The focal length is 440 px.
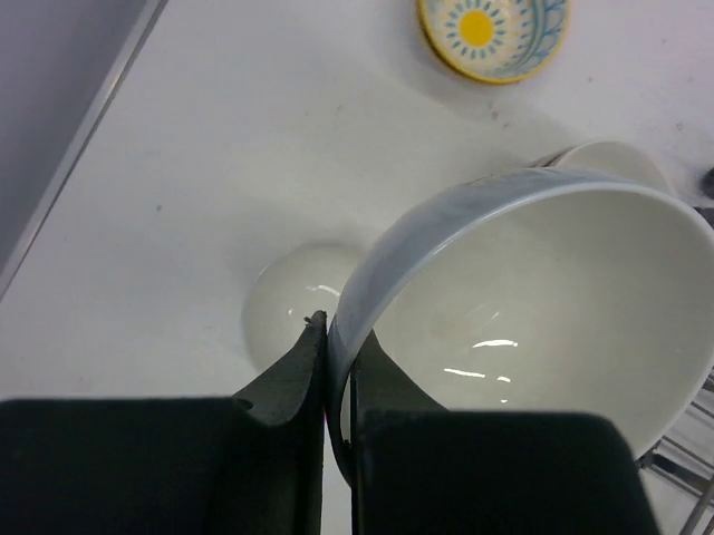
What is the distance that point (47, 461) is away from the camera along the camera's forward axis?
0.031 meters

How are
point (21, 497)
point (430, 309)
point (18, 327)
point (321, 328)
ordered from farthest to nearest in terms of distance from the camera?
point (18, 327) > point (430, 309) > point (321, 328) > point (21, 497)

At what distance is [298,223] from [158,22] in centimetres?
21.3

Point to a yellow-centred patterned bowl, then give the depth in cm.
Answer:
[491,33], 37.3 cm

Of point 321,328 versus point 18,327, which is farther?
point 18,327

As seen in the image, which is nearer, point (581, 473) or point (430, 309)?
point (581, 473)

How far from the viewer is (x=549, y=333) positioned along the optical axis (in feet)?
0.550

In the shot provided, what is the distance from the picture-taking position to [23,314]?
1.242ft

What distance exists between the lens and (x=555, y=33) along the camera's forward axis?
0.340 metres

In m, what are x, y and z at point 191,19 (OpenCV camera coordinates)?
(-0.153, -0.222, 0.379)

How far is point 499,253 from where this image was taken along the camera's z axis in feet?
0.518

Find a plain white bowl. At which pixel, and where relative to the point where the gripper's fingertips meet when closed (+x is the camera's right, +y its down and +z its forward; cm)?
(536,302), offset (7.4, -1.2, 1.8)

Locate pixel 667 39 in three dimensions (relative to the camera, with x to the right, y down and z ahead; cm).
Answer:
(28.6, -21.9, 40.5)

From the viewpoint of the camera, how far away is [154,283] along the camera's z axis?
0.385m

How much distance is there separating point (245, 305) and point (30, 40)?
0.265 m

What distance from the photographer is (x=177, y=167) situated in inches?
15.11

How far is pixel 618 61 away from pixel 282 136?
32.1cm

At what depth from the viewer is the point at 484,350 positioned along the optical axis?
17.4 cm

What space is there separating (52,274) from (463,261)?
38.2 centimetres
